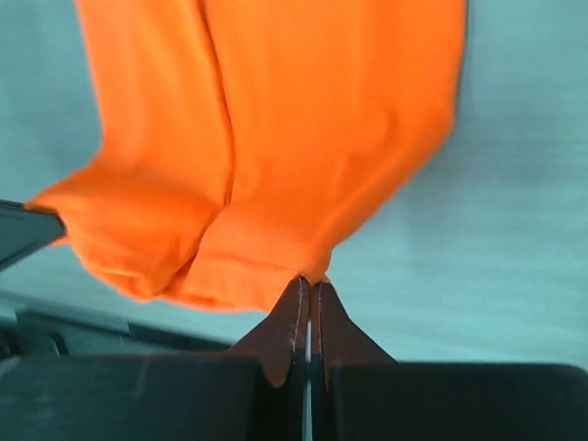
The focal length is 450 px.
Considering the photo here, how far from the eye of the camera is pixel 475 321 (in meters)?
0.23

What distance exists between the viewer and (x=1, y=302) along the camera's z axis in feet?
1.52

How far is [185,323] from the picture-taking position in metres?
0.34

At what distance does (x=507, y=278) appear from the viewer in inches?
8.25

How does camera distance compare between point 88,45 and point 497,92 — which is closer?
point 497,92

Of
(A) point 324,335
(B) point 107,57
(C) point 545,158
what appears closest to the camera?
(A) point 324,335

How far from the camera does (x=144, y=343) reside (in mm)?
366

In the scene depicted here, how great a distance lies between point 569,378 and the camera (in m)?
0.03

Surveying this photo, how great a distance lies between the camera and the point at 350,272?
0.827 ft

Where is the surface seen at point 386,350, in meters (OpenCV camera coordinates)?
(0.055, 0.077, 0.257)

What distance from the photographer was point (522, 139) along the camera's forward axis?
188mm

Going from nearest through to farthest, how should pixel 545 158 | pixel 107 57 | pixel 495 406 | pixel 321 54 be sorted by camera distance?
pixel 495 406, pixel 545 158, pixel 321 54, pixel 107 57

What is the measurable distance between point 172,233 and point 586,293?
0.21 meters

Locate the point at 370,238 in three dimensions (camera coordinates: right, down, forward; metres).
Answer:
(0.042, 0.010, 0.239)

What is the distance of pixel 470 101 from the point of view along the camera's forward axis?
0.635ft

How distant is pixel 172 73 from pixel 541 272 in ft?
0.71

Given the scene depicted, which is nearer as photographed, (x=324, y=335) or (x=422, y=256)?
(x=324, y=335)

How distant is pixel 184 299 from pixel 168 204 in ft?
0.18

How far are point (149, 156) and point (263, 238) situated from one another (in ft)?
0.36

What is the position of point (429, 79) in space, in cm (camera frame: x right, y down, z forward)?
(5.9, -6.1, 19.3)

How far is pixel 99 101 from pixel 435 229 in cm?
21.6

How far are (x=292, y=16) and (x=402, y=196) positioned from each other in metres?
0.10

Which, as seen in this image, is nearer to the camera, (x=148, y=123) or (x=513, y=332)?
(x=513, y=332)
